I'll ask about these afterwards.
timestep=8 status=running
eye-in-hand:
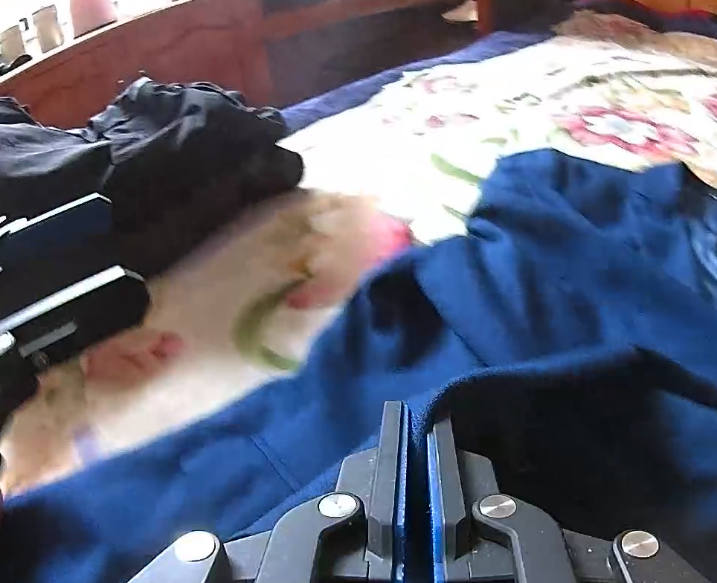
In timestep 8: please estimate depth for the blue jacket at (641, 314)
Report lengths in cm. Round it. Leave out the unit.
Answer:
25
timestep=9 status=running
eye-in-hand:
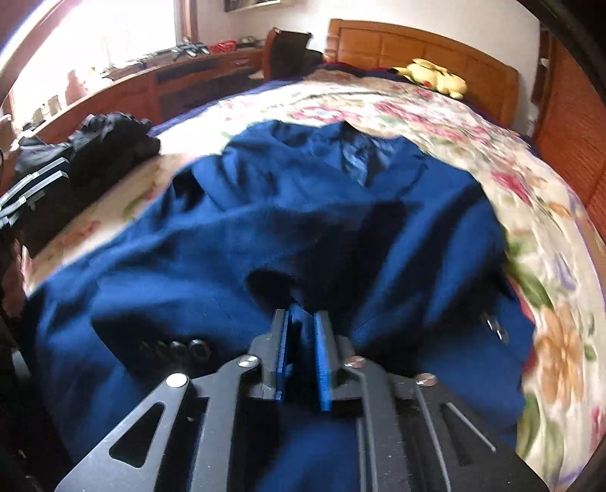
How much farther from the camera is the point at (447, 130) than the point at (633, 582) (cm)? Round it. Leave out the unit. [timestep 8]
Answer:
50
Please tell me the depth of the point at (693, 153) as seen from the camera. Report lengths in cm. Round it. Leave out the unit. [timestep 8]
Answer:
46
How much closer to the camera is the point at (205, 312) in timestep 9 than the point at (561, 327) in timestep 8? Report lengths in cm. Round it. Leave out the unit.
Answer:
11
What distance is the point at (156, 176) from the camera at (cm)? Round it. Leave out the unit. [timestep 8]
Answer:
36
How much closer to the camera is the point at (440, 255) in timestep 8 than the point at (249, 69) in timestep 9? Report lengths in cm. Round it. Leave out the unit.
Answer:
92
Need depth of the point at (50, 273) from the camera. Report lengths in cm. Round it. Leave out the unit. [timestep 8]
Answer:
32
